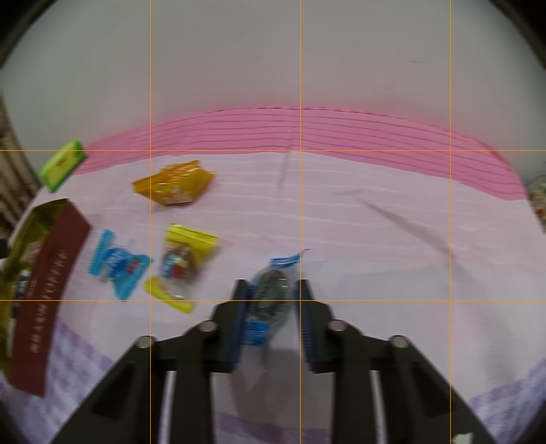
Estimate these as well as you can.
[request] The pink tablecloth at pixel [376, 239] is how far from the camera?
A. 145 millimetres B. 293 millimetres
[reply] A
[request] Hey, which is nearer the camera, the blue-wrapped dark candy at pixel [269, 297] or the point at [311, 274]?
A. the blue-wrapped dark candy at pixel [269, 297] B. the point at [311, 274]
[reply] A
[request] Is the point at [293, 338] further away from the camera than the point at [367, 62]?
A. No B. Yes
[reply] A
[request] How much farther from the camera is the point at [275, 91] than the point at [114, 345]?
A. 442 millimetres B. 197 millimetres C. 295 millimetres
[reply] B
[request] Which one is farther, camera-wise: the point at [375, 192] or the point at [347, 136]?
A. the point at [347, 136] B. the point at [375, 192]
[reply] A
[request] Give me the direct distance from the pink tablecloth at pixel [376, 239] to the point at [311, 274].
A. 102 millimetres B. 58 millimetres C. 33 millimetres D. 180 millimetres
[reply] B
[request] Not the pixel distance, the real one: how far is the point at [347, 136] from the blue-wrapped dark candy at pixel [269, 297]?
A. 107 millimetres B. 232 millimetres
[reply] B
